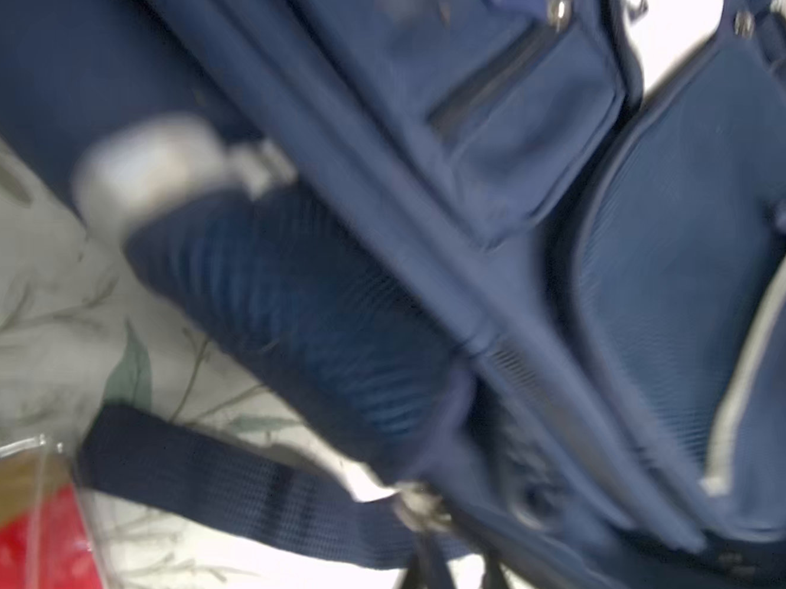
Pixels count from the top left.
Does a leftward translation of the gripper move it toward the bag seen at <558, 291>?
nope
What direction should the gripper shift laterally to get closer to the zip seen at <491, 79>?
right
Looking from the zip seen at <491, 79> in the image, is the bag seen at <558, 291> up or down?
down
